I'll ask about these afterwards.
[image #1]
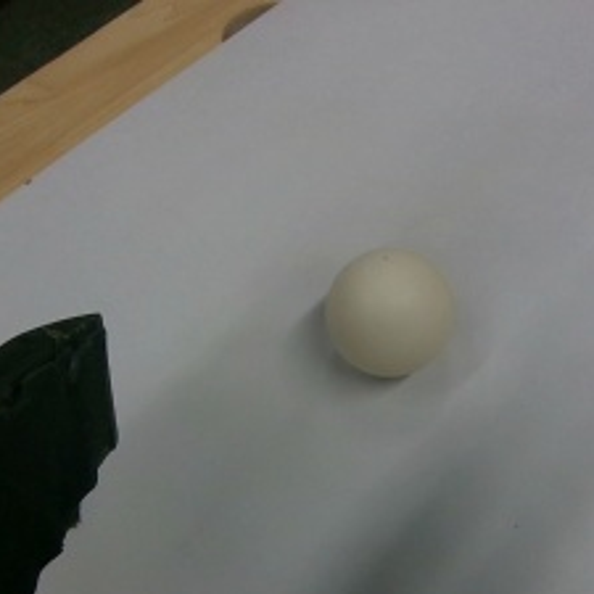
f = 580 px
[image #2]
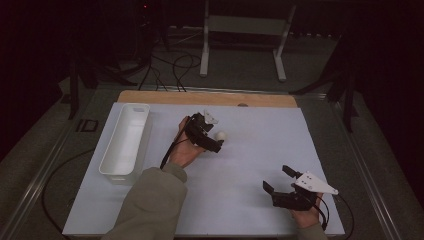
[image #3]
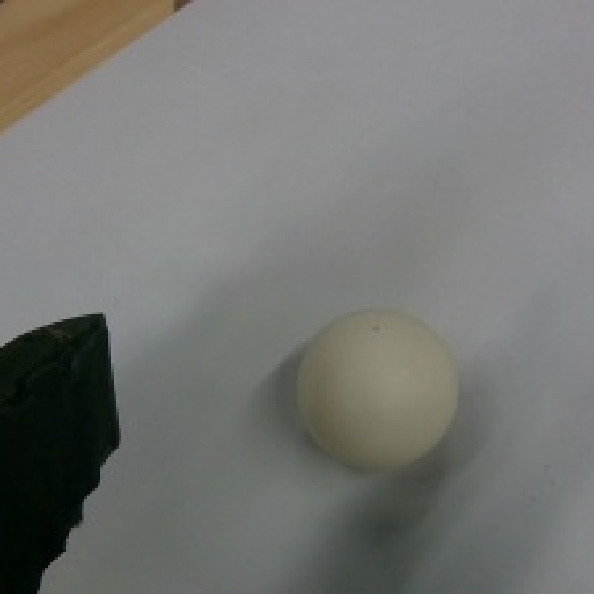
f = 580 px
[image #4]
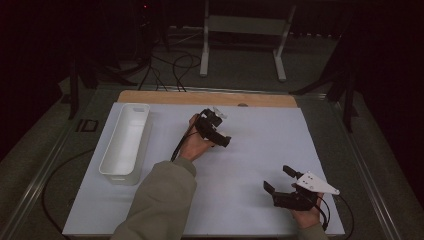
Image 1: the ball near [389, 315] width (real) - 3.9 cm.
